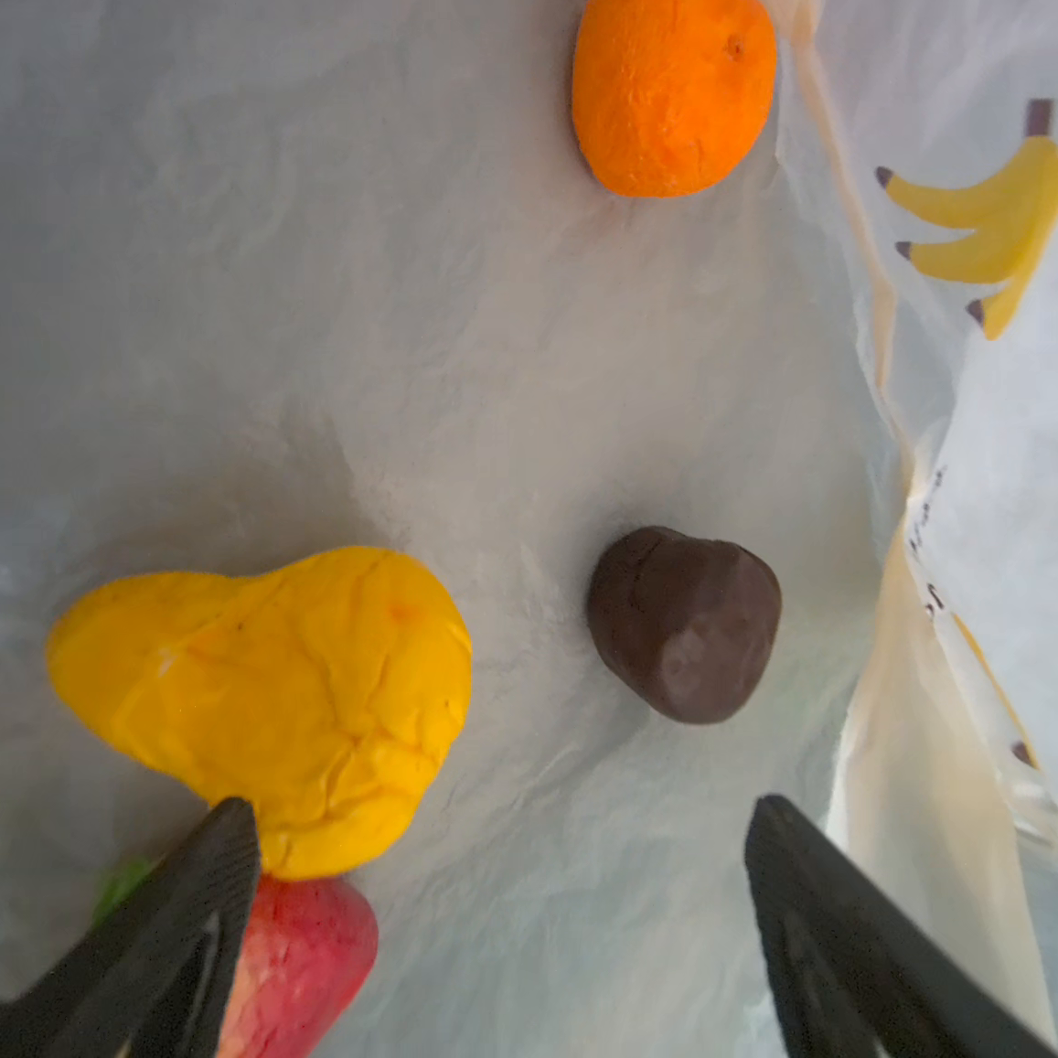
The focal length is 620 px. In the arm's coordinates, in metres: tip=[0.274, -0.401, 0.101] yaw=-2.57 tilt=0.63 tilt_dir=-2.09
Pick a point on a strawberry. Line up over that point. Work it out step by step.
Strawberry: pixel (297, 967)
Going straight down, the gripper lands at: (418, 762)
Gap right in the picture ≈ -0.020 m
Gap up in the picture ≈ -0.050 m
Picture right, in the arm's axes = (cos(yaw), sin(yaw)) = (cos(-2.57), sin(-2.57)) = (-0.841, -0.541)
Picture up, in the arm's axes = (-sin(yaw), cos(yaw)) = (0.541, -0.841)
Move = gap right × picture right + gap up × picture up = -0.020 × (-0.841, -0.541) + (-0.050) × (0.541, -0.841) = (-0.010, 0.053) m
Goal = tip + move = (0.274, -0.401) + (-0.010, 0.053) = (0.264, -0.348) m
Length of the move = √((-0.010)² + 0.053²) = 0.054 m
Lined up to begin with (within 0.02 m)? 0.054 ≥ 0.02, so no
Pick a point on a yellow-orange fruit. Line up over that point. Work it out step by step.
Yellow-orange fruit: pixel (259, 702)
Going straight down, the gripper lands at: (418, 762)
Gap right in the picture ≈ -0.025 m
Gap up in the picture ≈ 0.013 m
Picture right, in the arm's axes = (cos(yaw), sin(yaw)) = (cos(-2.57), sin(-2.57)) = (-0.841, -0.541)
Picture up, in the arm's axes = (-sin(yaw), cos(yaw)) = (0.541, -0.841)
Move = gap right × picture right + gap up × picture up = -0.025 × (-0.841, -0.541) + 0.013 × (0.541, -0.841) = (0.028, 0.003) m
Goal = tip + move = (0.274, -0.401) + (0.028, 0.003) = (0.302, -0.398) m
Length of the move = √(0.028² + 0.003²) = 0.028 m
Lined up to begin with (within 0.02 m)? 0.028 ≥ 0.02, so no
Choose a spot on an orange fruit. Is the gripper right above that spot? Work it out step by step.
Orange fruit: pixel (672, 76)
Going straight down, the gripper lands at: (418, 762)
Gap right in the picture ≈ 0.080 m
Gap up in the picture ≈ 0.133 m
Picture right, in the arm's axes = (cos(yaw), sin(yaw)) = (cos(-2.57), sin(-2.57)) = (-0.841, -0.541)
Picture up, in the arm's axes = (-sin(yaw), cos(yaw)) = (0.541, -0.841)
Move = gap right × picture right + gap up × picture up = 0.080 × (-0.841, -0.541) + 0.133 × (0.541, -0.841) = (0.005, -0.155) m
Goal = tip + move = (0.274, -0.401) + (0.005, -0.155) = (0.279, -0.556) m
Length of the move = √(0.005² + (-0.155)²) = 0.155 m
Lined up (within 0.02 m)? 0.155 ≥ 0.02, so no
